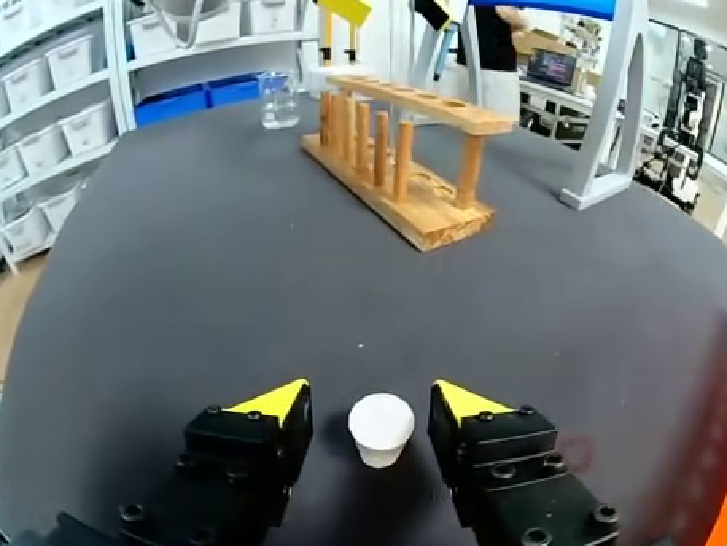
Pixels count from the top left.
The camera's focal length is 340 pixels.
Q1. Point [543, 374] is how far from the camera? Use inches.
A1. Roughly 5.5 in.

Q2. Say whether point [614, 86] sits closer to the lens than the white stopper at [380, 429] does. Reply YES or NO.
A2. NO

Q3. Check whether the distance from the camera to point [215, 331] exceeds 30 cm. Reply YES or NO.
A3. NO

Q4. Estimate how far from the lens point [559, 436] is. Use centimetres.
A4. I'd say 11.4 cm.

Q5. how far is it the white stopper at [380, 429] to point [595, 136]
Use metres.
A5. Around 0.302 m, point to point.

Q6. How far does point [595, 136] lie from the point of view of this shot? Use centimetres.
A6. Depth: 23.5 cm.

